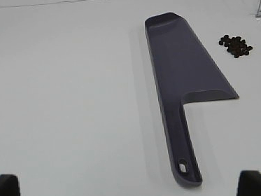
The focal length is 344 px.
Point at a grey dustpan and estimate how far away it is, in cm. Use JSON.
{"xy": [184, 72], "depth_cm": 54.0}
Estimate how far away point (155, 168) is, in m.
0.424
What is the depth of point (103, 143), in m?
0.454
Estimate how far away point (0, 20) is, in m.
0.662
